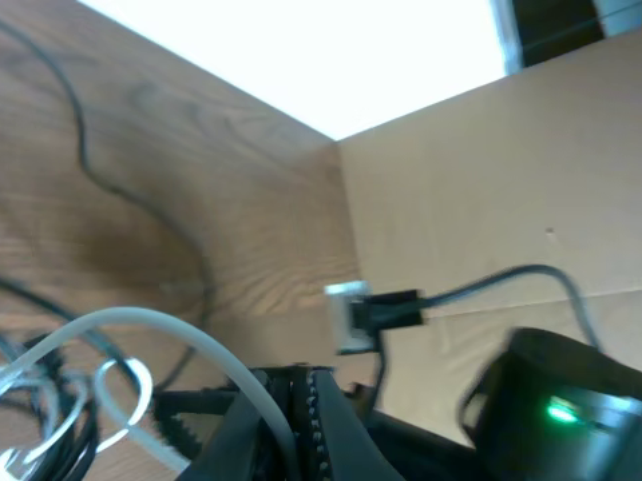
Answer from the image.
Please give distance of the point at column 150, row 59 from the point at column 508, row 162. I need it in mm. Answer in a sentence. Answer: My estimate is 619 mm.
How far do you reckon the point at column 502, row 162 is from the point at column 623, row 143 (mm)? Tell me briefly. Answer: Best guess: 178 mm.
Which is closer to the camera if you compare the point at column 150, row 59 and the point at column 623, row 143? Answer in a sentence. Answer: The point at column 150, row 59 is nearer.
Judge whether the point at column 502, row 162 lies more than 300 mm away from the camera. Answer: yes
what is distance of the point at column 508, row 162 to the camera
I need it in mm. Tell me briefly. Answer: About 801 mm from the camera.
